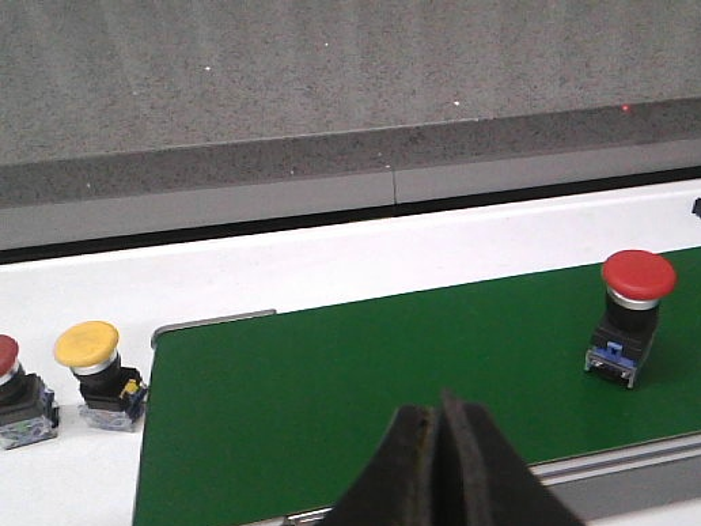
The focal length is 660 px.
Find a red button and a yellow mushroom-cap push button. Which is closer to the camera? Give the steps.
Red button: at (641, 275), depth ≈ 34.7 cm
Yellow mushroom-cap push button: at (113, 390), depth ≈ 43.7 cm
Compare the depths: 34.7 < 43.7
Answer: red button
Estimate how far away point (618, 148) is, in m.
0.632
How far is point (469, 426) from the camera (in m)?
0.107
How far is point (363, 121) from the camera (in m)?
0.578
